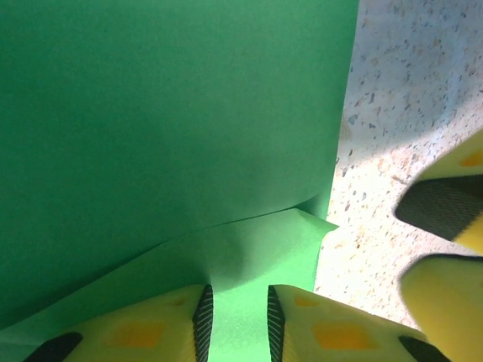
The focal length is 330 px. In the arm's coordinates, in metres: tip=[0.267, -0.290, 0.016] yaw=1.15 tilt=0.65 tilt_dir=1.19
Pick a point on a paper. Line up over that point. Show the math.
Paper: at (243, 248)
Where the gripper would land: (231, 292)
Gap right in the image ≈ 0.003 m
Gap up in the image ≈ 0.015 m
Image right, in the arm's axes = (cos(yaw), sin(yaw)) = (cos(1.15), sin(1.15)) = (0.408, 0.913)
Image up, in the arm's axes = (-sin(yaw), cos(yaw)) = (-0.913, 0.408)
Move = gap right × image right + gap up × image up = 0.003 × (0.408, 0.913) + 0.015 × (-0.913, 0.408) = (-0.012, 0.009) m
New position = tip + move = (0.267, -0.290) + (-0.012, 0.009) = (0.255, -0.281) m
Length of the move = √((-0.012)² + 0.009²) = 0.015 m
Lined up before moving (within 0.02 m)? 0.015 < 0.02, so yes
